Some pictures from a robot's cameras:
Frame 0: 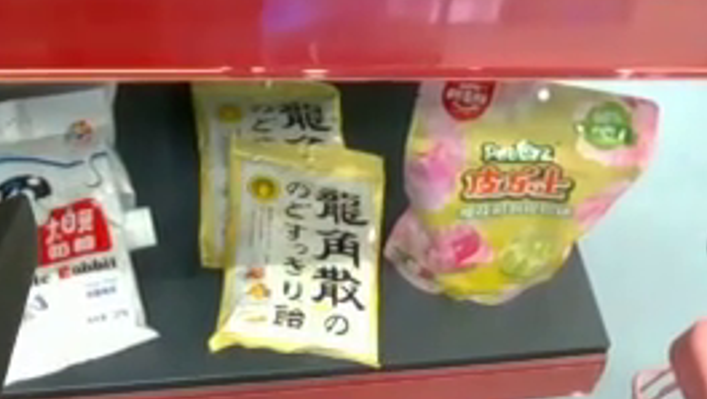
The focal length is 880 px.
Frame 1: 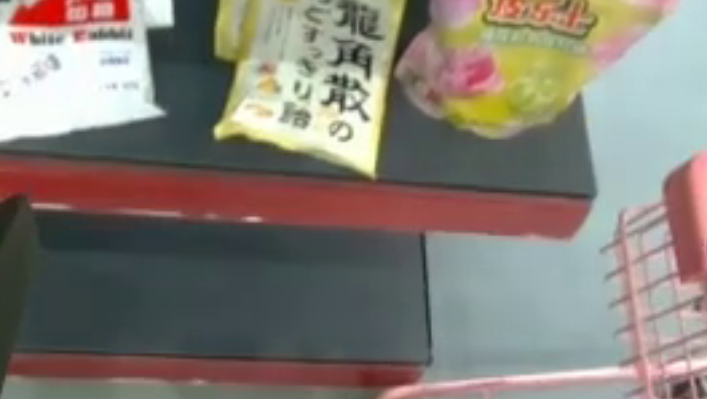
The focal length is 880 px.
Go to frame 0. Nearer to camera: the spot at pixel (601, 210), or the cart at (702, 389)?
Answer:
The cart at (702, 389)
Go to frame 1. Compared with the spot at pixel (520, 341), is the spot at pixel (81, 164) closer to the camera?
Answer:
Yes
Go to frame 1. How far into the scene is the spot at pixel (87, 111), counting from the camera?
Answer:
64.7 centimetres
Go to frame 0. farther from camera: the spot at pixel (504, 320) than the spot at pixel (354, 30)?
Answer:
Yes
